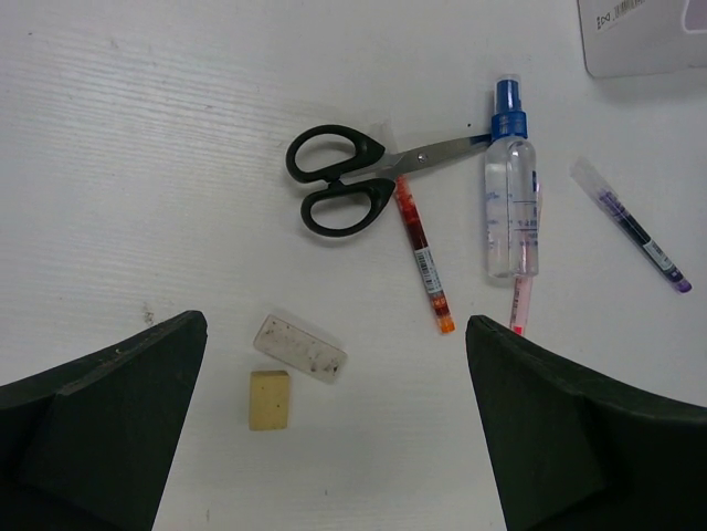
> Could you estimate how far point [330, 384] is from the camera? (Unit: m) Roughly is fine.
0.27 m
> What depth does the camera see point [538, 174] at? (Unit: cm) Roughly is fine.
31 cm
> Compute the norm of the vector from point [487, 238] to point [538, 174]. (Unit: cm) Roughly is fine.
6 cm
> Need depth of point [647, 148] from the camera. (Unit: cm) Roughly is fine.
33 cm
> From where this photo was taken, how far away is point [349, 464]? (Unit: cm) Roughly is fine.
28 cm
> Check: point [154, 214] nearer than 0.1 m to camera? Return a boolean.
False
